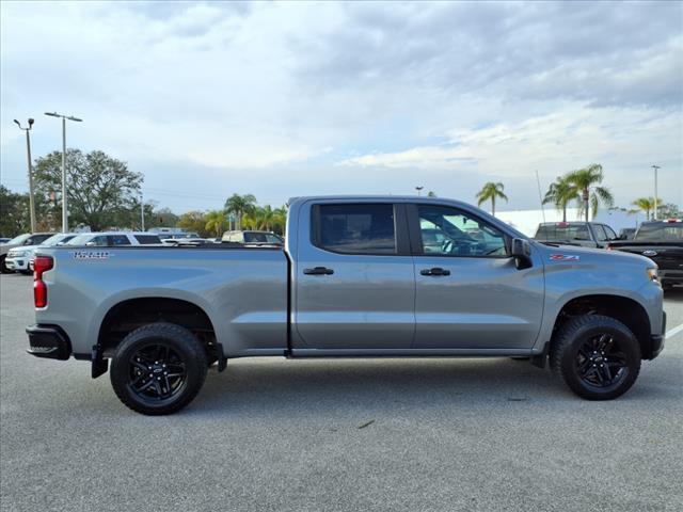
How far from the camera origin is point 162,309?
496 cm

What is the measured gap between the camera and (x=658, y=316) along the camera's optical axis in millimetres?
4918

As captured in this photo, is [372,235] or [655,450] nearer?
[655,450]

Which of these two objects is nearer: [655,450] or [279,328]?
[655,450]

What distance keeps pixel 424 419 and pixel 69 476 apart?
2632 millimetres

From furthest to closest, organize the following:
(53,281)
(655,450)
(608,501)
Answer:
(53,281), (655,450), (608,501)

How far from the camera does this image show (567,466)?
139 inches

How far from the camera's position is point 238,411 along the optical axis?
4.69m

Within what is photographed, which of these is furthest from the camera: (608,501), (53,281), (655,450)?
(53,281)

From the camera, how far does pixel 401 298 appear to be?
15.5ft

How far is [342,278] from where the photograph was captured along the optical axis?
15.3 ft

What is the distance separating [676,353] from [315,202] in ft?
16.4

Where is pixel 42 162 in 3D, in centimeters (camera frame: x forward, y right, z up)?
(5422, -3043, 949)

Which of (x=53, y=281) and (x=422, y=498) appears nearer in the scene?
(x=422, y=498)

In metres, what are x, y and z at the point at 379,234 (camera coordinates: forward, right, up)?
(4.86, 0.35, 0.20)

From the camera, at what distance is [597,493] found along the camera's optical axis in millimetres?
3186

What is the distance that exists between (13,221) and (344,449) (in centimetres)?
6768

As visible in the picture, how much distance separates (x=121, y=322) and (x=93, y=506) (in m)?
2.11

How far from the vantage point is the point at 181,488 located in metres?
3.30

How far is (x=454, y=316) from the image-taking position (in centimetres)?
476

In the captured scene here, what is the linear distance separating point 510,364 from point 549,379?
66 centimetres

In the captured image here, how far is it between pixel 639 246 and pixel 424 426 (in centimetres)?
905

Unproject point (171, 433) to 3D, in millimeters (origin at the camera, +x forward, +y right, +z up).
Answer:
(4199, -1340, -1399)
